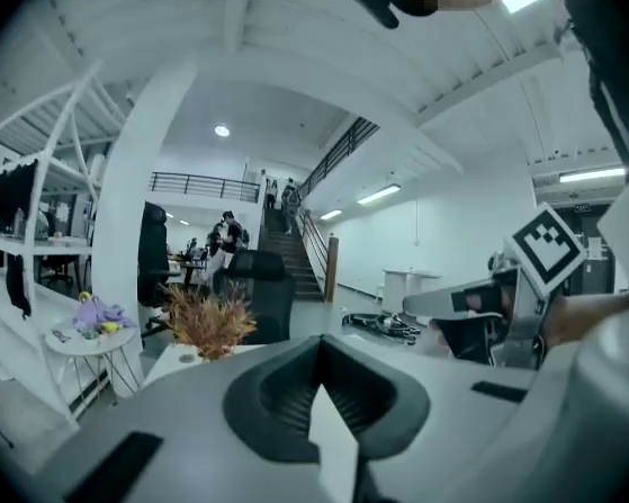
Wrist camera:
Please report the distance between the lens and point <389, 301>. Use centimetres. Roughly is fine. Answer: 263 centimetres.
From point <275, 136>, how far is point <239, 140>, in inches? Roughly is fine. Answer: 53 inches.
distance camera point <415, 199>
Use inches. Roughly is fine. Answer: 110 inches.
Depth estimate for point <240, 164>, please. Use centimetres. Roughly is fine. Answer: 584 centimetres.
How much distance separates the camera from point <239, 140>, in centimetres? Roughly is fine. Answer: 532 centimetres.
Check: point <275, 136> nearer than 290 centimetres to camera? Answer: No.
